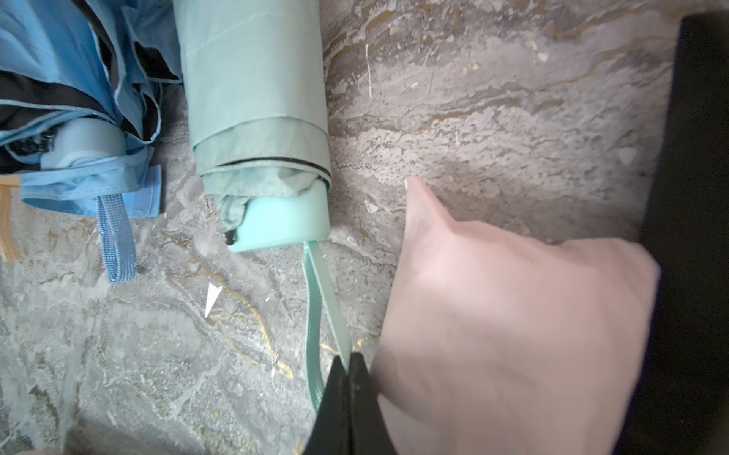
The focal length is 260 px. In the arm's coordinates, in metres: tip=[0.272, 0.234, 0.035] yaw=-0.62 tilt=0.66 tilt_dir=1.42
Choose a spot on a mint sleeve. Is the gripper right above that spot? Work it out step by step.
Mint sleeve: at (252, 70)
Going straight down, the gripper lands at: (370, 348)
Offset right in the image ≈ -0.037 m
Offset up in the image ≈ 0.106 m
Image right, in the arm's axes = (cos(yaw), sin(yaw)) = (cos(-0.62), sin(-0.62)) = (0.814, -0.581)
Image up, in the arm's axes = (-sin(yaw), cos(yaw)) = (0.581, 0.814)
Move = offset right · image right + offset up · image up = -0.037 · (0.814, -0.581) + 0.106 · (0.581, 0.814) = (0.031, 0.108) m
Goal = tip + move = (0.272, 0.234) + (0.031, 0.108) = (0.303, 0.342) m
Distance to move = √(0.031² + 0.108²) = 0.112 m
Lined up (within 0.02 m)? 0.112 ≥ 0.02, so no
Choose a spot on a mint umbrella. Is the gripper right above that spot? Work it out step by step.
Mint umbrella: at (282, 220)
Going straight down, the gripper lands at: (370, 348)
Offset right in the image ≈ -0.022 m
Offset up in the image ≈ 0.052 m
Image right, in the arm's axes = (cos(yaw), sin(yaw)) = (cos(-0.62), sin(-0.62)) = (0.814, -0.581)
Image up, in the arm's axes = (-sin(yaw), cos(yaw)) = (0.581, 0.814)
Move = offset right · image right + offset up · image up = -0.022 · (0.814, -0.581) + 0.052 · (0.581, 0.814) = (0.012, 0.055) m
Goal = tip + move = (0.272, 0.234) + (0.012, 0.055) = (0.284, 0.289) m
Distance to move = √(0.012² + 0.055²) = 0.056 m
Lined up (within 0.02 m)? 0.056 ≥ 0.02, so no
